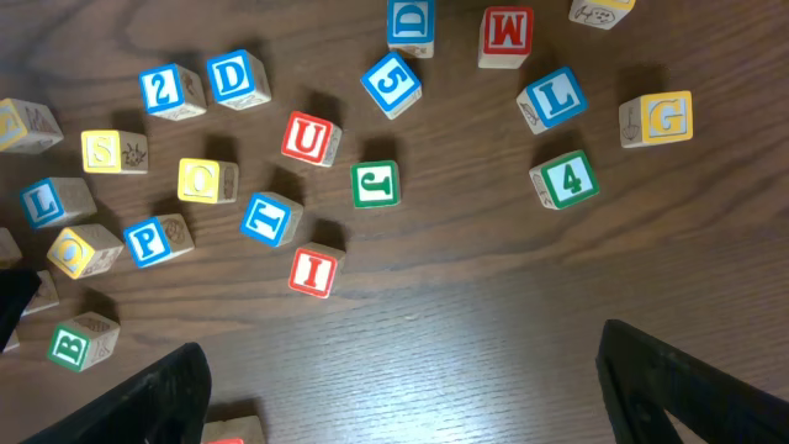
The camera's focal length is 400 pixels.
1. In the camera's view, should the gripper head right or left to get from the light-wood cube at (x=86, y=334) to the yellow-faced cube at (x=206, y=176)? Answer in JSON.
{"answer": "right"}
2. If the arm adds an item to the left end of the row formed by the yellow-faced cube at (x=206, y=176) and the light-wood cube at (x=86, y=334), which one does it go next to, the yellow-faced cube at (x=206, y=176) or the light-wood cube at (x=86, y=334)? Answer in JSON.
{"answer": "the light-wood cube"}
